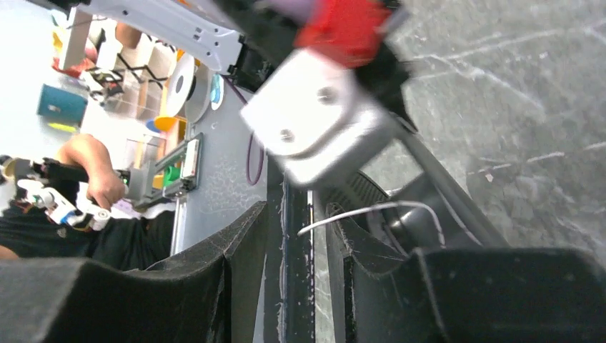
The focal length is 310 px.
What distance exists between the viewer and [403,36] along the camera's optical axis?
433 millimetres

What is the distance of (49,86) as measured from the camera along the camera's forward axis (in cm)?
234.3

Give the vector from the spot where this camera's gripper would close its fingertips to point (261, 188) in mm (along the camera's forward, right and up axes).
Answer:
(452, -85, -17)

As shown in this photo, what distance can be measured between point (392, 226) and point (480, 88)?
0.692ft

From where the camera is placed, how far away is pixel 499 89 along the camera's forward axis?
0.325m

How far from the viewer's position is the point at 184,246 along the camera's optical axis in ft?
2.679

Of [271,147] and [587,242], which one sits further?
[587,242]

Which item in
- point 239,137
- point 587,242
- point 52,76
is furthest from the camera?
point 52,76

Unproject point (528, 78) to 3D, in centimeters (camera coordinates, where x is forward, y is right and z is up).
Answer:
(30.6, 21.9, 9.1)

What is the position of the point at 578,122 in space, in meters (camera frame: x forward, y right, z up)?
(0.270, 0.238, 0.042)

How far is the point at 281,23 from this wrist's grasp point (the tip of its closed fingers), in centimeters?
9.8

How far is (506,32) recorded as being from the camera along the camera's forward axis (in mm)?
331

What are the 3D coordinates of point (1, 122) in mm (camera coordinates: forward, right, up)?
(2197, -2194, 339)

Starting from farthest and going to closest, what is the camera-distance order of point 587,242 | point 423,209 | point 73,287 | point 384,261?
1. point 587,242
2. point 423,209
3. point 384,261
4. point 73,287

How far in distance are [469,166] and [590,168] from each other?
0.098 m

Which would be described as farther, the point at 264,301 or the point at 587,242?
the point at 264,301

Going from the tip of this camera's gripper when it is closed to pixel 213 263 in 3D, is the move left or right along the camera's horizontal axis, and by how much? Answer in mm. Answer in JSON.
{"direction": "left", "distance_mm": 17}

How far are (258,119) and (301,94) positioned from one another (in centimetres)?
2.1

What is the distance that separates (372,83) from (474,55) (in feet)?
1.043

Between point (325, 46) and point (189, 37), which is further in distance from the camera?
point (189, 37)

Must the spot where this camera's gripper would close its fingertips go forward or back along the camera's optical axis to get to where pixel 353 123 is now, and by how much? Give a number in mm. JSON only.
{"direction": "back", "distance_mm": 44}

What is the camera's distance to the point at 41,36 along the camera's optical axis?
8.145 feet

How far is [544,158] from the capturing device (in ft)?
0.929

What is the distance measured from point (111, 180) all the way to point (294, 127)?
965mm

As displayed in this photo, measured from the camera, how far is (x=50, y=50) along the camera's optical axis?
249.8 cm

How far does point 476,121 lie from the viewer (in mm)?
335

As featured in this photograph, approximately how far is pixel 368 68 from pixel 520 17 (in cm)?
32.9
